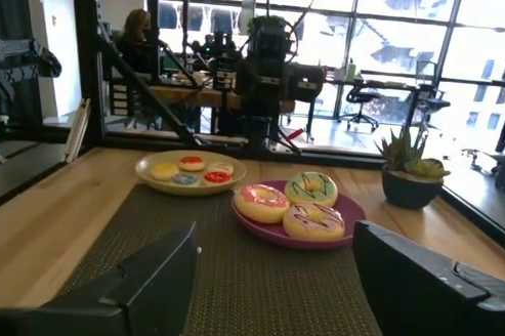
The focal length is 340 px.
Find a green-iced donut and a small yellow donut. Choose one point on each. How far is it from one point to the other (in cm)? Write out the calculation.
Green-iced donut: at (310, 189), depth ≈ 53.5 cm
Small yellow donut: at (163, 172), depth ≈ 59.3 cm
Offset across the image ≈ 25.3 cm
Depth offset = 59.3 - 53.5 = 5.8 cm
Distance = √(offset across the image² + depth offset²) = √(25.3² + 5.8²) = 26.0 cm
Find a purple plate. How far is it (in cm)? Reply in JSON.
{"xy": [271, 234], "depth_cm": 42.5}
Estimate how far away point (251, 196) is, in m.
0.48
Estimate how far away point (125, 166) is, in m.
0.66
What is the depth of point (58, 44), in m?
3.39
